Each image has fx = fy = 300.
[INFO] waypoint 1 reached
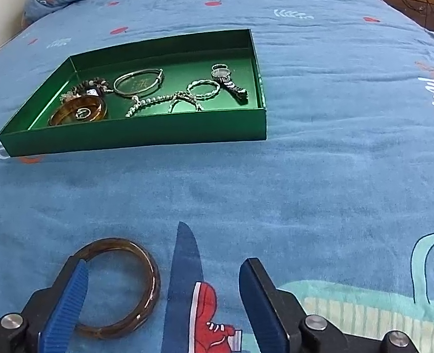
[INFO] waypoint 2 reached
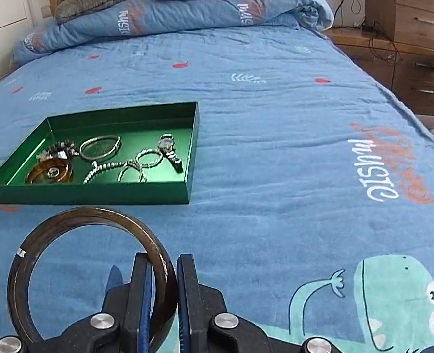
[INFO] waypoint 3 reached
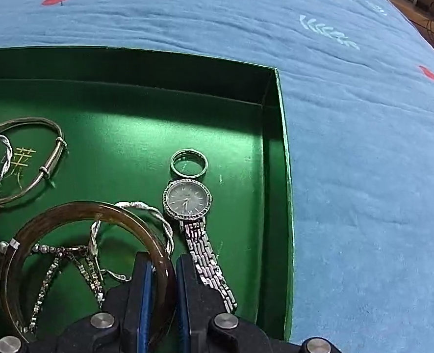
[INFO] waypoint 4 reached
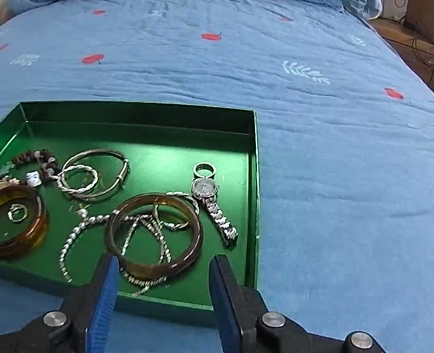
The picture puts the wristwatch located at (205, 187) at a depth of 0.27 meters.
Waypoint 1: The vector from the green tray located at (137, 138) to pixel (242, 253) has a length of 0.15 meters.
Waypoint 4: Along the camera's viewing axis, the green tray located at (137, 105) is 0.32 meters out.
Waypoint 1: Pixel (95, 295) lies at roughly 0.19 meters from the camera.
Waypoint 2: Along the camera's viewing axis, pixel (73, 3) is 1.18 meters out.
